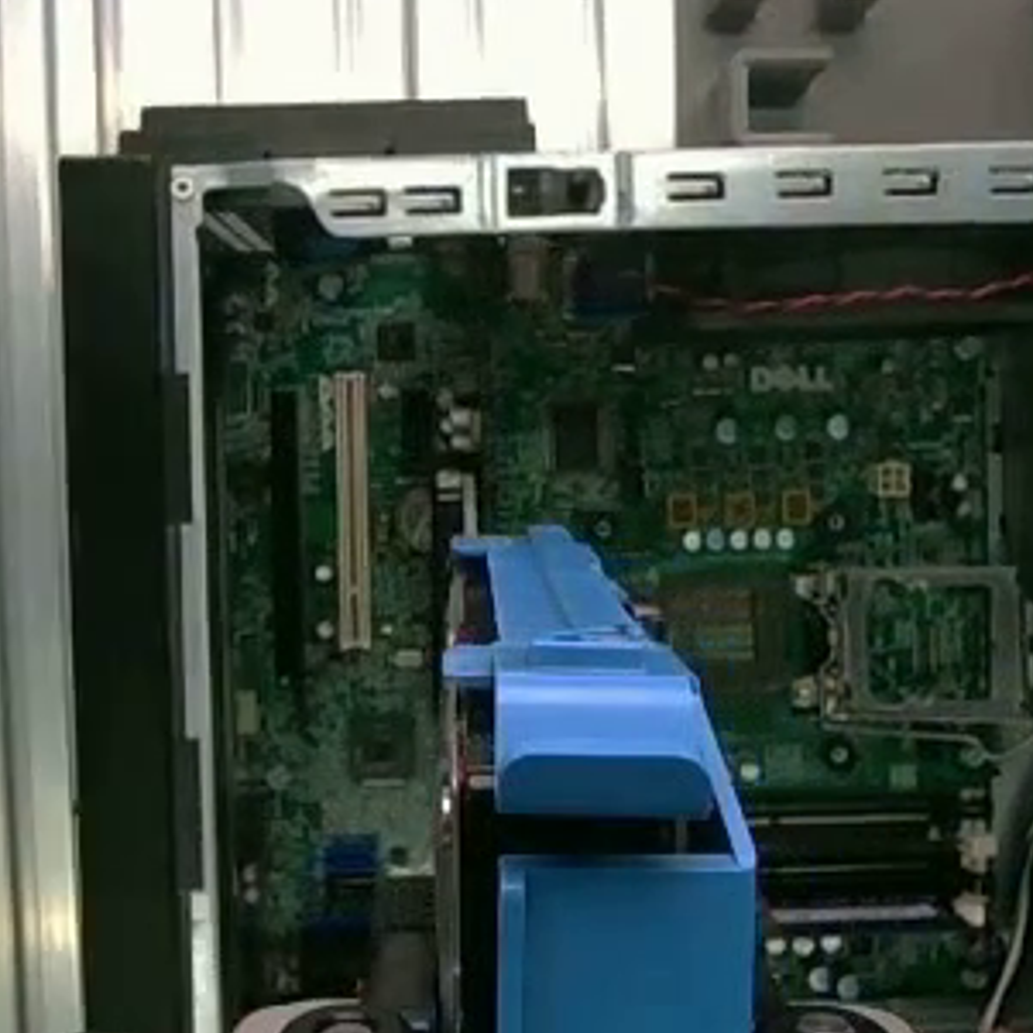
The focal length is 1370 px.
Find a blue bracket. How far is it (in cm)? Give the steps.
Location: (622, 948)
Opposite edges: (499, 871), (748, 846)
Size in the image = sqrt((748 - 499)^2 + (871 - 846)^2) = 250 px
True size: about 2.1 cm
Distance = focal length * true size / size in the image = 1370 * 2.1 / 250 = 11.5 cm
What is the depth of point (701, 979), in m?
0.111
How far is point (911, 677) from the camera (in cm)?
43.4
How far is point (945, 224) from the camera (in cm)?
28.0
